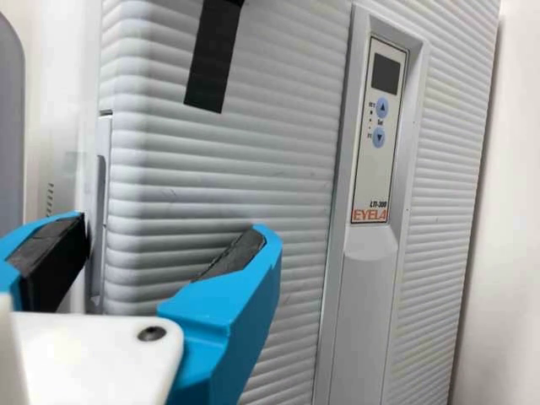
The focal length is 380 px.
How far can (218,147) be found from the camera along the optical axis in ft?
0.482

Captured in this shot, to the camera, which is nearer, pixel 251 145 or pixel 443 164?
pixel 251 145

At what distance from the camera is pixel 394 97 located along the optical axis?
8.51 inches

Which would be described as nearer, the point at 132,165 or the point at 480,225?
the point at 132,165

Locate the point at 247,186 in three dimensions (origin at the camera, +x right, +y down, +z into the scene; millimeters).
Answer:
(-9, -6, 157)

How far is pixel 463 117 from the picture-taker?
0.865ft

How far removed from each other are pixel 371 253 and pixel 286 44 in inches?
4.85

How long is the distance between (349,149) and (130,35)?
11.4 cm

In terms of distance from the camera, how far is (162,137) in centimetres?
12.5

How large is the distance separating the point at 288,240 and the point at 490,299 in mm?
231

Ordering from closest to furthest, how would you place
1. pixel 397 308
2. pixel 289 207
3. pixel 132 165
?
pixel 132 165, pixel 289 207, pixel 397 308

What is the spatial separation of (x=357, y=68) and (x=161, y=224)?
0.126 m

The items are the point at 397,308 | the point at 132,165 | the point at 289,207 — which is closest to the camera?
the point at 132,165

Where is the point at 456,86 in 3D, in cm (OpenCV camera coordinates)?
(12.3, -7.6, 25.2)

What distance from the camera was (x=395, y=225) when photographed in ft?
0.757

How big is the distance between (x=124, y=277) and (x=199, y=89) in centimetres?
7.1

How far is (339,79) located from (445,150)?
4.45 inches

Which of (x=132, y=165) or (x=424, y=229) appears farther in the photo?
(x=424, y=229)

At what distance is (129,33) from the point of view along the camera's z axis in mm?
126

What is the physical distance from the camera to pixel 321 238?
191 mm

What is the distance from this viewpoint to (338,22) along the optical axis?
0.180 meters

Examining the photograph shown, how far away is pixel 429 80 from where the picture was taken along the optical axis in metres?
0.233

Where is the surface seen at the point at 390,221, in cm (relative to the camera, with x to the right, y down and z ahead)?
(7.2, 1.2, 22.8)
